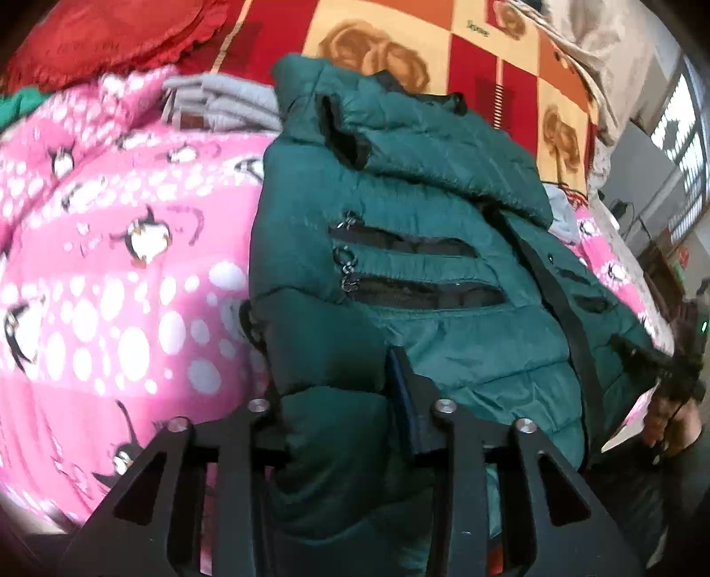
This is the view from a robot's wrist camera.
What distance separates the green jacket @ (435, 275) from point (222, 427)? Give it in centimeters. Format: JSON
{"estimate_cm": 13.5}
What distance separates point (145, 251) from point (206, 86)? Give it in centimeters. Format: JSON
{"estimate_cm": 27.0}
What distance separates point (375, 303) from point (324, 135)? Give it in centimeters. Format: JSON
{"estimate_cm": 18.5}
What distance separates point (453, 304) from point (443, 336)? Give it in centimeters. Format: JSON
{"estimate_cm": 2.5}
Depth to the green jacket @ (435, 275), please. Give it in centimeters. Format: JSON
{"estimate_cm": 15.8}
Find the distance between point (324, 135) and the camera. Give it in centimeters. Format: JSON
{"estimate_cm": 22.7}
